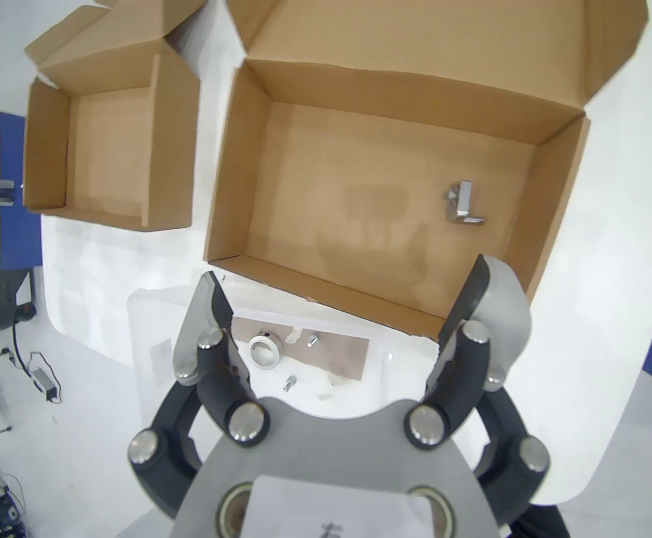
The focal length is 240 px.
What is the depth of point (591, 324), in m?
0.245
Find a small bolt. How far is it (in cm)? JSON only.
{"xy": [313, 339], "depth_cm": 32.1}
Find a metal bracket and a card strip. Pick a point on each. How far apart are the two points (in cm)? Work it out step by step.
Metal bracket: pixel (463, 204), depth ≈ 23.9 cm
Card strip: pixel (341, 353), depth ≈ 31.5 cm
Difference in the image plane ≈ 21.2 cm
Depth difference = 31.5 − 23.9 = 7.6 cm
Distance = √(difference in the image plane² + depth difference²) = √(21.2² + 7.6²) = 22.5 cm
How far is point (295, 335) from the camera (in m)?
0.328
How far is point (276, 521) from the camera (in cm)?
4.2
